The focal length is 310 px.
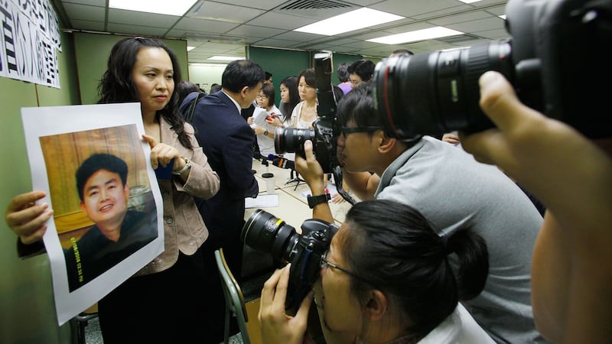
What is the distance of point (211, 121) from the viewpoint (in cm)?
158

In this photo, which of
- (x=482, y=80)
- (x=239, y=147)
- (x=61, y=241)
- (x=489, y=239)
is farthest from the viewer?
(x=239, y=147)

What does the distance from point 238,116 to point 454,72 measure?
4.33 ft

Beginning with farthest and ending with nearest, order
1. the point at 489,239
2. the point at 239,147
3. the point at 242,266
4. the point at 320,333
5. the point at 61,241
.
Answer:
the point at 242,266, the point at 239,147, the point at 320,333, the point at 489,239, the point at 61,241

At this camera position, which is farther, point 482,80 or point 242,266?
point 242,266

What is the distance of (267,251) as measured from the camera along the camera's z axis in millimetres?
927

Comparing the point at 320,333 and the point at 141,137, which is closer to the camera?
the point at 141,137

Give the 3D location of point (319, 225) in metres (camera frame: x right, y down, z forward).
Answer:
(0.04, 0.15, 0.86)

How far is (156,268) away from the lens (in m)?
0.99

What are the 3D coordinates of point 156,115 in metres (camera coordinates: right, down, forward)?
(-0.52, -0.20, 1.08)

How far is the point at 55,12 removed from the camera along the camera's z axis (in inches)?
130

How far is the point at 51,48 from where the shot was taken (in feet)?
7.39

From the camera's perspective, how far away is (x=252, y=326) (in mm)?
1396

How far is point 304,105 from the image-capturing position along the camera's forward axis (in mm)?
2857

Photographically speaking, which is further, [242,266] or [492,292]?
[242,266]

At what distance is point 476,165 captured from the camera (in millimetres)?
875

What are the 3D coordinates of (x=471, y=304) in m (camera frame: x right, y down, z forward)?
(0.50, 0.40, 0.94)

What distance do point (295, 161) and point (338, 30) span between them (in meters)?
4.57

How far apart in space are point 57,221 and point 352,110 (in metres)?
0.87

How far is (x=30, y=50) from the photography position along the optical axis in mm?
1324

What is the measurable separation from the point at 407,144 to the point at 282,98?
2.95 m

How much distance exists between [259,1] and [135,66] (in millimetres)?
2955

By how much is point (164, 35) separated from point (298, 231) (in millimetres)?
5098
